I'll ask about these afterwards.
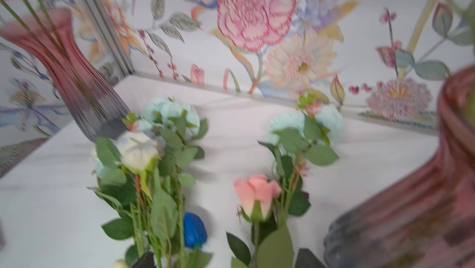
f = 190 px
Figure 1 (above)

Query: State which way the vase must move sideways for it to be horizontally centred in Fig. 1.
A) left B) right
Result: A
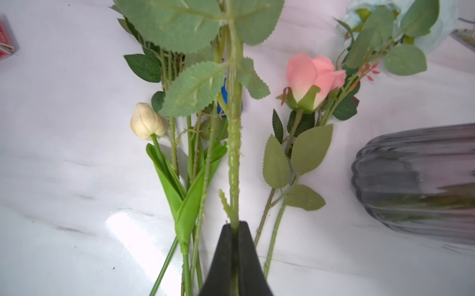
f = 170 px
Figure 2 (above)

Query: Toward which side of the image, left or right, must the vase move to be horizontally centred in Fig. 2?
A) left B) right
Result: A
